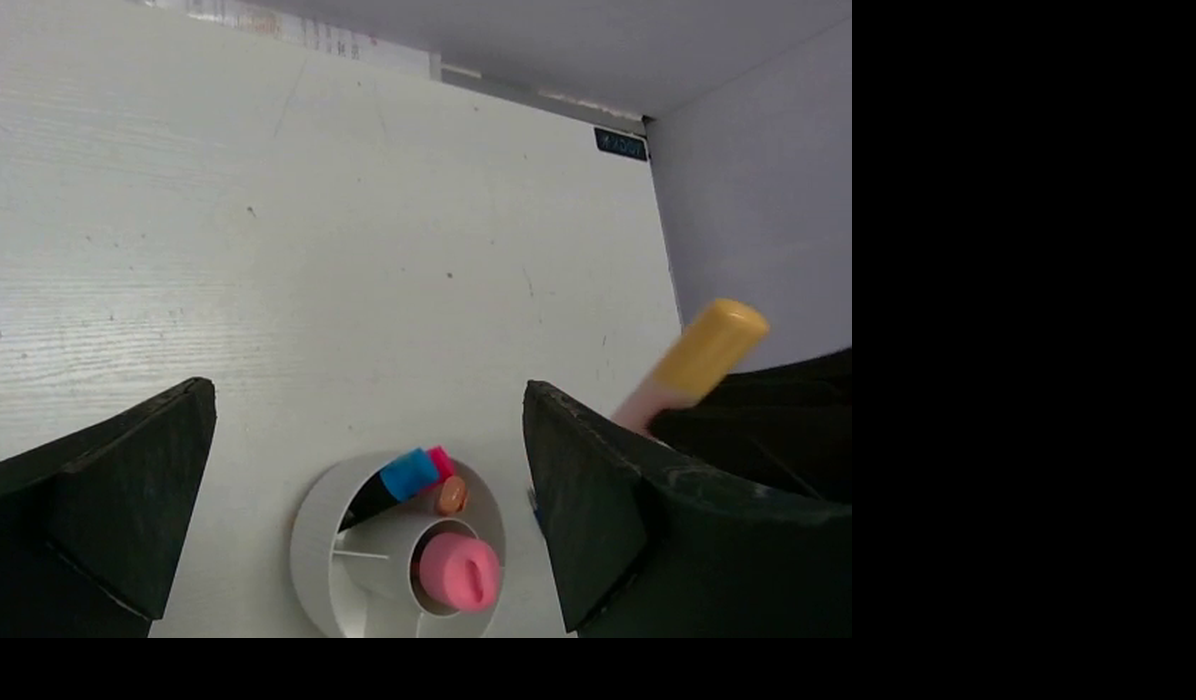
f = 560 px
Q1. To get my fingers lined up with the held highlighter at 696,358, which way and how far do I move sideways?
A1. Right by 0.126 m

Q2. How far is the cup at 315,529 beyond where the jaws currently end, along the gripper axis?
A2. Approx. 0.053 m

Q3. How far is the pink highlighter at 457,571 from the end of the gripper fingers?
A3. Approx. 0.225 m

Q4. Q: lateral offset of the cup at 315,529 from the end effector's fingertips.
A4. Left by 0.043 m

